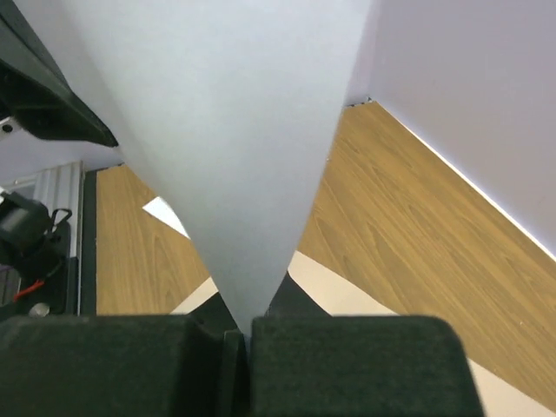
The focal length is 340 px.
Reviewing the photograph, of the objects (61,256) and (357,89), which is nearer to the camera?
(61,256)

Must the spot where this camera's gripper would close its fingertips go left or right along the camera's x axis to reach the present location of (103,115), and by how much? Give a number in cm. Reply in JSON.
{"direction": "left", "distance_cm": 10.0}

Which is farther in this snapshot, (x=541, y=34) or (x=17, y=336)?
(x=541, y=34)

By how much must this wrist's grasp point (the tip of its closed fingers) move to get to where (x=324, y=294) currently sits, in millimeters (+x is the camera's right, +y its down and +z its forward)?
(73, 108, 370)

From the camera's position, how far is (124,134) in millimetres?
206

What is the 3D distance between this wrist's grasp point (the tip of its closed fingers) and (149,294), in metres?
0.448

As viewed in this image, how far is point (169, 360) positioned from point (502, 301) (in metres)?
0.587

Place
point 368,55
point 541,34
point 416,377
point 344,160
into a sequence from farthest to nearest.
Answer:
point 368,55 > point 344,160 > point 541,34 > point 416,377

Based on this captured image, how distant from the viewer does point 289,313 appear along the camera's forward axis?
0.079 meters

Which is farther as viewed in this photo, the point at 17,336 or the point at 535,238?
the point at 535,238

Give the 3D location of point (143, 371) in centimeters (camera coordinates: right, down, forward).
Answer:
(-1.2, 1.5, 3.1)

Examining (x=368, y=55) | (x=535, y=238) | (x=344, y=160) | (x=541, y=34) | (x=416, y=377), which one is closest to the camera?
(x=416, y=377)

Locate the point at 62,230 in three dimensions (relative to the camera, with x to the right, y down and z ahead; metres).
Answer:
(-0.406, 0.038, 0.631)

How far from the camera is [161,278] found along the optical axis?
1.814ft

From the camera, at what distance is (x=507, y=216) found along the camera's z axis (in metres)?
0.607

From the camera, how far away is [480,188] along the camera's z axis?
0.655 metres

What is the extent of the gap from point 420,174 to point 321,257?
29.3cm

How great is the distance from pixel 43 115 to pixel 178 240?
1.332 feet

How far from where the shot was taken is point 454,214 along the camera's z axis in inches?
24.28

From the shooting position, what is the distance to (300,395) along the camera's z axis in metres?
0.029

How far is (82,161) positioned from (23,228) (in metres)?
0.334

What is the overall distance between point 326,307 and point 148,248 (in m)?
0.323

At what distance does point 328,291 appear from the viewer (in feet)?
1.710

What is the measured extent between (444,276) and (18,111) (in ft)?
1.819

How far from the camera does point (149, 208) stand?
66.2 cm

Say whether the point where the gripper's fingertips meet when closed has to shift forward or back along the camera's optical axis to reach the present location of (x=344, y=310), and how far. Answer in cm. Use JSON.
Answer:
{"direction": "forward", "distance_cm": 35.0}

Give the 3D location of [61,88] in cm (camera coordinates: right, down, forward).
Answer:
(-12.7, -7.1, 19.5)
